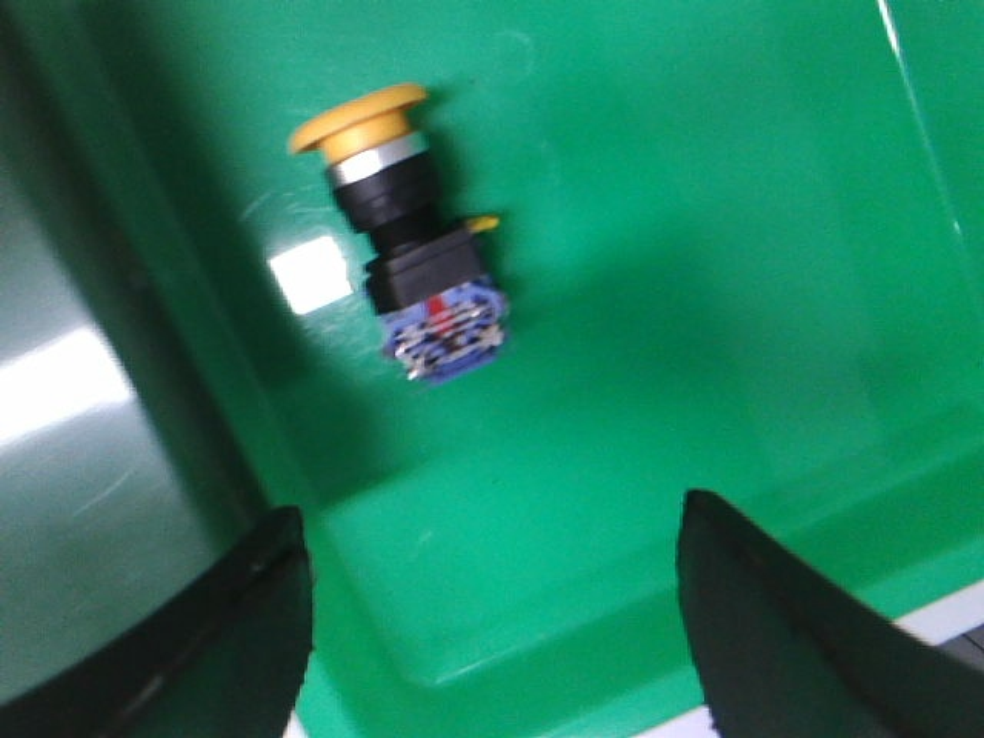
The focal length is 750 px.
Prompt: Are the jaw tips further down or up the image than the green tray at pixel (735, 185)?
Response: In the image, the jaw tips appear further down.

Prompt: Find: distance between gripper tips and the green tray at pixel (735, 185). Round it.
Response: The gap is 6 inches.

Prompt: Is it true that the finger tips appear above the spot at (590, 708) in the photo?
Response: Yes.

